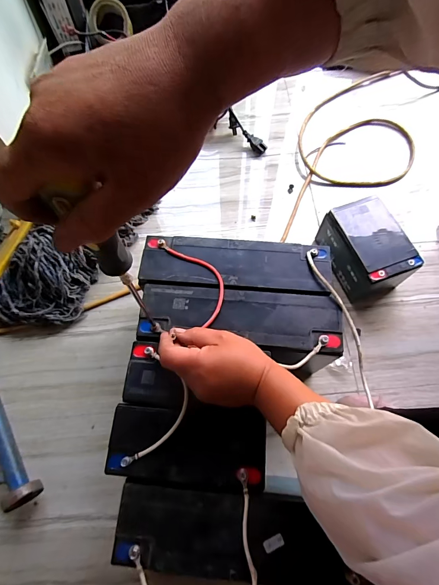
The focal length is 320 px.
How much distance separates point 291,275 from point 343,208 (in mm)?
201

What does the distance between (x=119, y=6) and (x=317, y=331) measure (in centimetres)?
89.6

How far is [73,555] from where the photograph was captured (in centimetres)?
45.9

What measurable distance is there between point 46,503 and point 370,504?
488 millimetres

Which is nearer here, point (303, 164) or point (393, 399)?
point (393, 399)

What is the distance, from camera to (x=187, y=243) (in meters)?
0.45

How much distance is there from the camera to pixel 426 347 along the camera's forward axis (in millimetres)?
554

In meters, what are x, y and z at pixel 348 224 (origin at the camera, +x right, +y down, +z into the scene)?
(0.217, -0.115, 0.541)

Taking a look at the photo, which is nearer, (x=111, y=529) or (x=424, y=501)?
(x=424, y=501)

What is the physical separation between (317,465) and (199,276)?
26.4 cm

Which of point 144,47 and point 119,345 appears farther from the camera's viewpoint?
point 119,345

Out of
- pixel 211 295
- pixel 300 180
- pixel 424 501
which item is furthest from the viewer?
pixel 300 180

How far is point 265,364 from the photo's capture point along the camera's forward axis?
340mm

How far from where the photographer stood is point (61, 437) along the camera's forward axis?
20.42 inches

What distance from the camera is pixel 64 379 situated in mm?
557

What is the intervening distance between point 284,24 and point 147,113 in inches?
2.84

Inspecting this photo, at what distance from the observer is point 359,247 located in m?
0.53

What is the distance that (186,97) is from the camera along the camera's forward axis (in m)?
0.15

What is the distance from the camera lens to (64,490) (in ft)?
1.61

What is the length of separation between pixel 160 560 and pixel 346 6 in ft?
1.46

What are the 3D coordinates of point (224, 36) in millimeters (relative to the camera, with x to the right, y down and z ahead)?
(2, -113, 141)

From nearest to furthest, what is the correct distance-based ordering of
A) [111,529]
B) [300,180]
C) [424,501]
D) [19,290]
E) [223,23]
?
[223,23] → [424,501] → [111,529] → [19,290] → [300,180]

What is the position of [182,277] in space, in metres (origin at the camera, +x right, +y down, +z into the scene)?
(-0.051, -0.020, 0.438)
